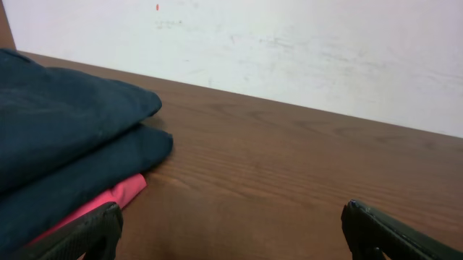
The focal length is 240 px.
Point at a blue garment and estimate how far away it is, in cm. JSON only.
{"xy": [34, 208], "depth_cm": 18.7}
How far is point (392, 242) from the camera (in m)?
0.068
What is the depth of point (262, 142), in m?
0.449
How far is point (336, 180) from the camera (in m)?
0.394
